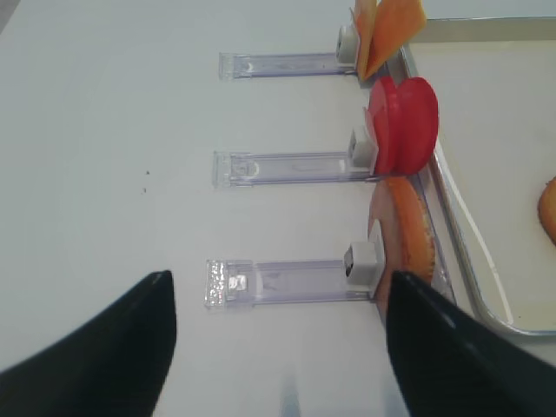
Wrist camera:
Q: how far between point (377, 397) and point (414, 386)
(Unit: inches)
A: 8.0 in
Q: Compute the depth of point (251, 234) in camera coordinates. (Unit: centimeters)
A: 36.6 cm
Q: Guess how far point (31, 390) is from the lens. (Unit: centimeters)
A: 6.3 cm
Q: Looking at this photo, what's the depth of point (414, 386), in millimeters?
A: 103 mm
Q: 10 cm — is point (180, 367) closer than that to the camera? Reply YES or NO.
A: NO
